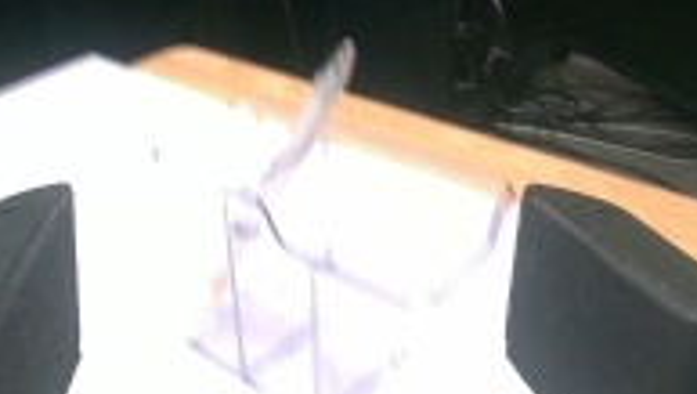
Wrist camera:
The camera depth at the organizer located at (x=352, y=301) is 27 cm.
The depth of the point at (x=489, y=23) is 194 cm.
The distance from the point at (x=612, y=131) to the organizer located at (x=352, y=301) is 183 cm.
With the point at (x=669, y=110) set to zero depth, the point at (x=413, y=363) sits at -182 cm.
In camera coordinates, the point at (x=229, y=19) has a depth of 148 cm.
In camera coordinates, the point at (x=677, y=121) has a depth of 203 cm.
